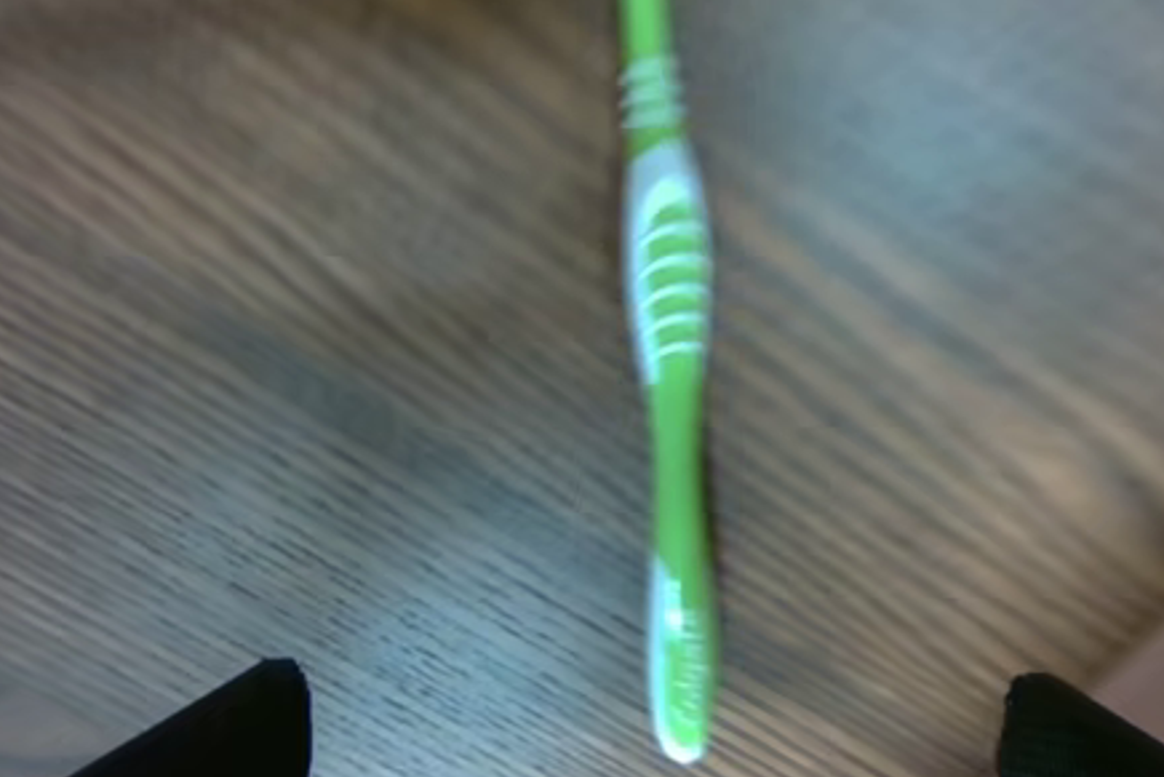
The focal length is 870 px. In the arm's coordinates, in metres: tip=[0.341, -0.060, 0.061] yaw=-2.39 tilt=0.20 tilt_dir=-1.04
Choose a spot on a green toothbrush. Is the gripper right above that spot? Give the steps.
Green toothbrush: pixel (668, 244)
Spot straight below the gripper: (639, 484)
Error right in the picture ≈ 0.004 m
Error up in the picture ≈ 0.045 m
Picture right, in the arm's axes = (cos(yaw), sin(yaw)) = (cos(-2.39), sin(-2.39)) = (-0.731, -0.683)
Picture up, in the arm's axes = (-sin(yaw), cos(yaw)) = (0.683, -0.731)
Move = error right × picture right + error up × picture up = 0.004 × (-0.731, -0.683) + 0.045 × (0.683, -0.731) = (0.028, -0.036) m
Goal = tip + move = (0.341, -0.060) + (0.028, -0.036) = (0.369, -0.096) m
Length of the move = √(0.028² + (-0.036)²) = 0.046 m
Lined up (within 0.02 m)? 0.046 ≥ 0.02, so no
